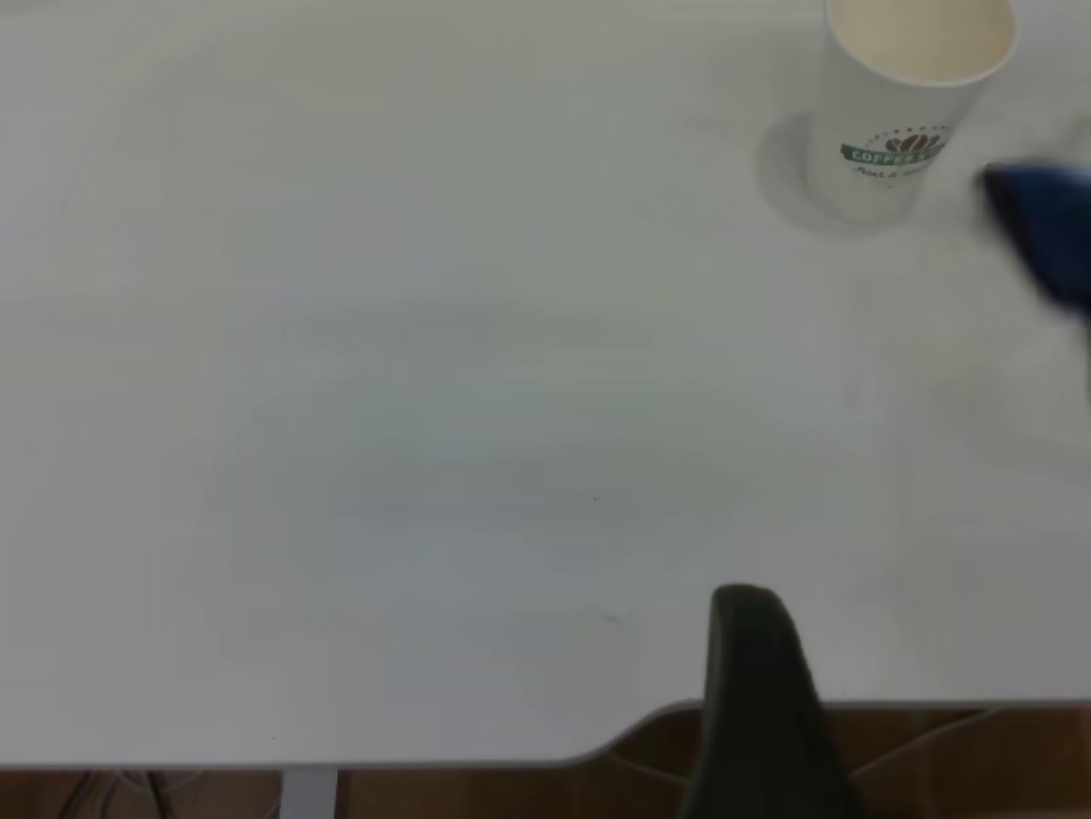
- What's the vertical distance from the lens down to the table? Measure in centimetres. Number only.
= 47.7
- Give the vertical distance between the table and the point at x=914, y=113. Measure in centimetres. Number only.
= 10.1
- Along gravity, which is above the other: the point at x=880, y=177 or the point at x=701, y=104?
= point at x=880, y=177
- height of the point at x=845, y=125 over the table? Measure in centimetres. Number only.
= 7.6
